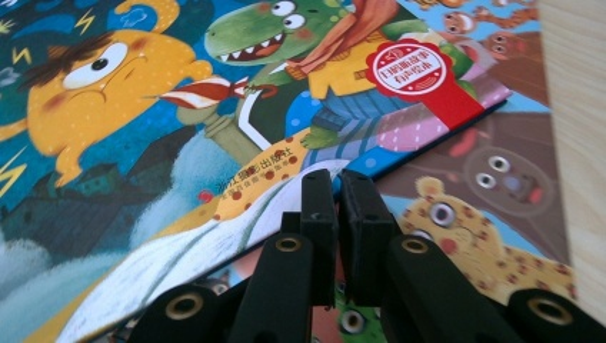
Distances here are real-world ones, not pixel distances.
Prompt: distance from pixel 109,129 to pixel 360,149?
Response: approx 9.7 centimetres

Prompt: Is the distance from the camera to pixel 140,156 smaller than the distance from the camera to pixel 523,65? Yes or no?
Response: yes

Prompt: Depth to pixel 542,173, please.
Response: 11.3 centimetres from the camera.

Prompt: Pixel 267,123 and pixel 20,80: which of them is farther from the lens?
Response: That's pixel 20,80.

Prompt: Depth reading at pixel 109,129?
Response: About 12.1 centimetres from the camera.

